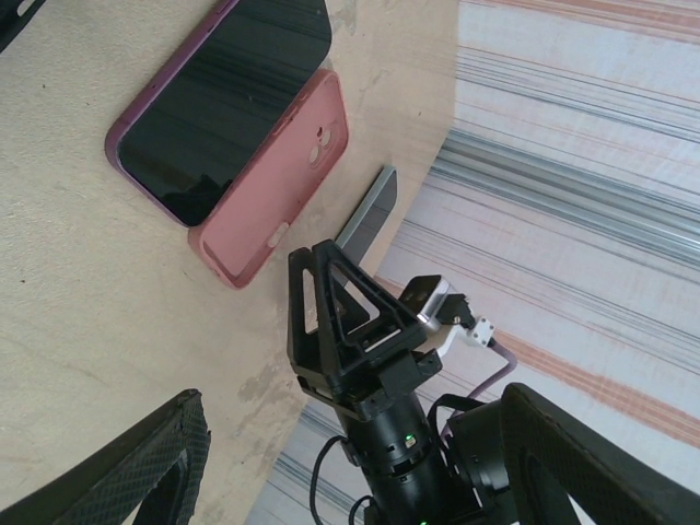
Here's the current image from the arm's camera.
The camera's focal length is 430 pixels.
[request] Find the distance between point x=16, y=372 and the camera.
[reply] 17.4 cm.
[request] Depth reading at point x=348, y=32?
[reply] 29.5 cm.
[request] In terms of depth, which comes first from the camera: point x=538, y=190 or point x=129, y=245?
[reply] Point x=129, y=245.
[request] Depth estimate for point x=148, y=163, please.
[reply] 18.2 cm.
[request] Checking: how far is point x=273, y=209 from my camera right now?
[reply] 30.1 cm.
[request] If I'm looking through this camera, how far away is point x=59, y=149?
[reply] 15.3 cm.
